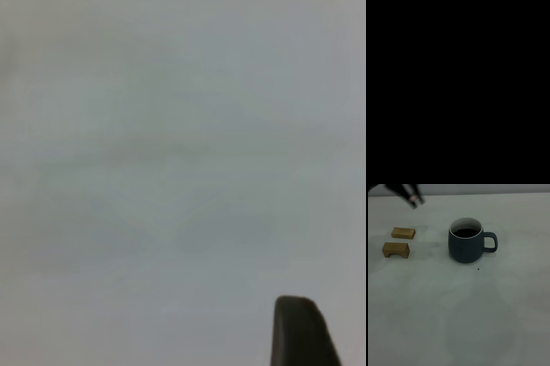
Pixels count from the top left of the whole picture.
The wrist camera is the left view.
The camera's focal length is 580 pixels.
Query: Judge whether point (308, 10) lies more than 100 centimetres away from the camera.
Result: nope
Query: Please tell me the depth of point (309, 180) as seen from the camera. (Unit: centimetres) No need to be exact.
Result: approx. 54 centimetres
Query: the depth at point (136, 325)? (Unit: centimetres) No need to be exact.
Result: approx. 47 centimetres
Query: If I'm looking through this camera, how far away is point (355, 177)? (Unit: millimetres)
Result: approx. 539 millimetres
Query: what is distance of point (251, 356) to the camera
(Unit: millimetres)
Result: approx. 458 millimetres
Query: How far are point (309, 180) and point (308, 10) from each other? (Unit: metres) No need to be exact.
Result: approx. 0.21 metres
